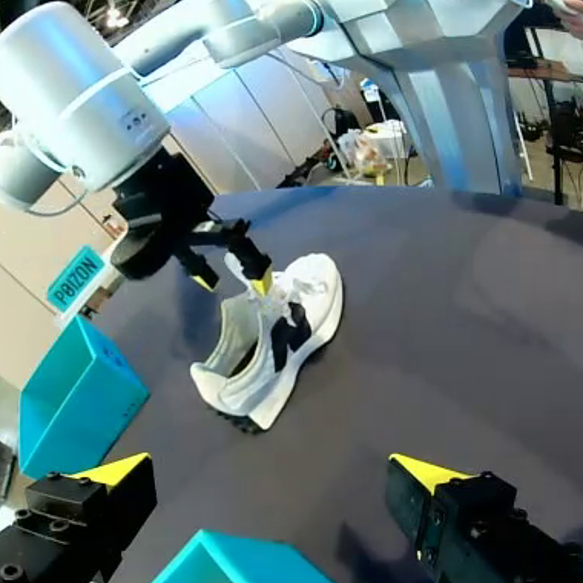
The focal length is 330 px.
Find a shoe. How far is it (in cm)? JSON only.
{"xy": [272, 330], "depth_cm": 40.1}
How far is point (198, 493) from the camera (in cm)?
41.2
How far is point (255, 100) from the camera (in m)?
2.190
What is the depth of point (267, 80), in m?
2.146
